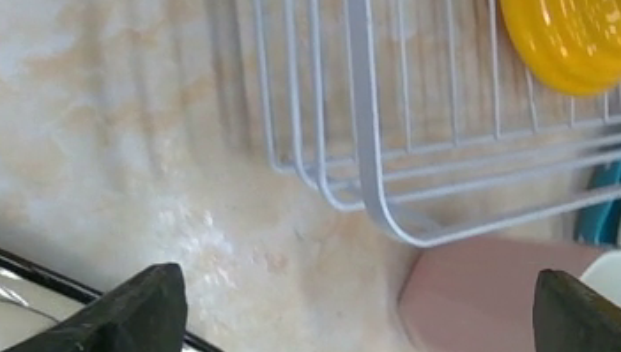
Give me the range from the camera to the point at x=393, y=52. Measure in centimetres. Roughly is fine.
38 centimetres
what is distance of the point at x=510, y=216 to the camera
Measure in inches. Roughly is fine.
15 inches
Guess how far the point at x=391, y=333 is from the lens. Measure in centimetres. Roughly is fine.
39 centimetres
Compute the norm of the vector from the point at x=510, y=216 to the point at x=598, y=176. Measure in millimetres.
104 millimetres
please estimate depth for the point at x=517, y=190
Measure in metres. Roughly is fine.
0.43 metres
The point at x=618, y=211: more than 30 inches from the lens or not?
No
